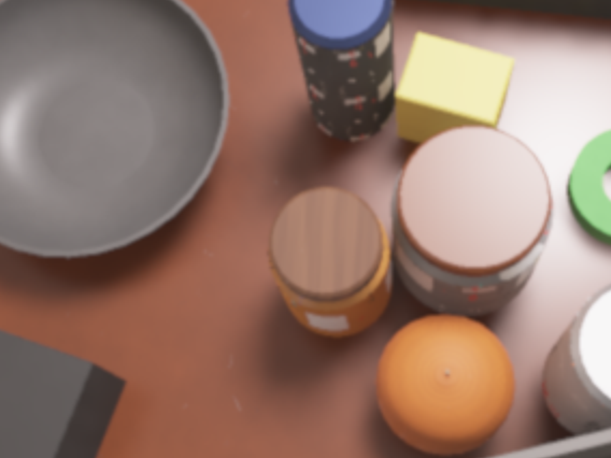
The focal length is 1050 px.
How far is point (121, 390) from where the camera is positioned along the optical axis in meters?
0.614

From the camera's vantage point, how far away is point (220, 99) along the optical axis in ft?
2.058

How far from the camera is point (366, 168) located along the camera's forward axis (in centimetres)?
64.3

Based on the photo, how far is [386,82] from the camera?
58.9 centimetres
